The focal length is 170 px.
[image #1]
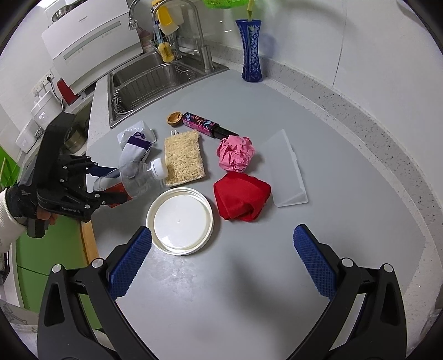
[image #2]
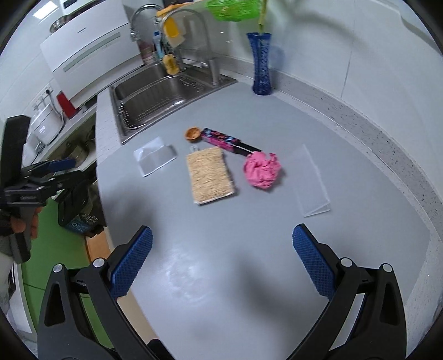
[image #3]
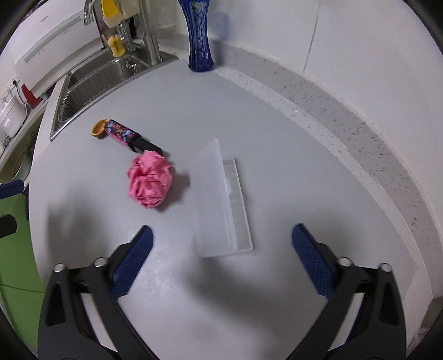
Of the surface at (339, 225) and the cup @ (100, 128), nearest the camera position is the surface at (339, 225).
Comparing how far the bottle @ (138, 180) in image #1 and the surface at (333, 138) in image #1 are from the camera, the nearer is the bottle @ (138, 180) in image #1.
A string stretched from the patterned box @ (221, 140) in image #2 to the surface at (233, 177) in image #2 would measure 7.6 centimetres.
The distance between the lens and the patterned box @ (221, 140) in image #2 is 31.4 centimetres.
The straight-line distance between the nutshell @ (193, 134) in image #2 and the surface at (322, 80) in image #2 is 33.3 centimetres.
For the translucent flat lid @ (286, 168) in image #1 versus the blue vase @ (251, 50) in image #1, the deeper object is the blue vase.
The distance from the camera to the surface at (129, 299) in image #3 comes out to 13.1 centimetres.
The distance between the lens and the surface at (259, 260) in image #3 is 15.3 centimetres.
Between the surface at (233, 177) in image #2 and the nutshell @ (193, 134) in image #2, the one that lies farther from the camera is the nutshell @ (193, 134) in image #2.
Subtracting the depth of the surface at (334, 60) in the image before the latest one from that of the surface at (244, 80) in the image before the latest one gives 25.4 centimetres.
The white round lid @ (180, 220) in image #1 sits 22.5 centimetres from the camera.
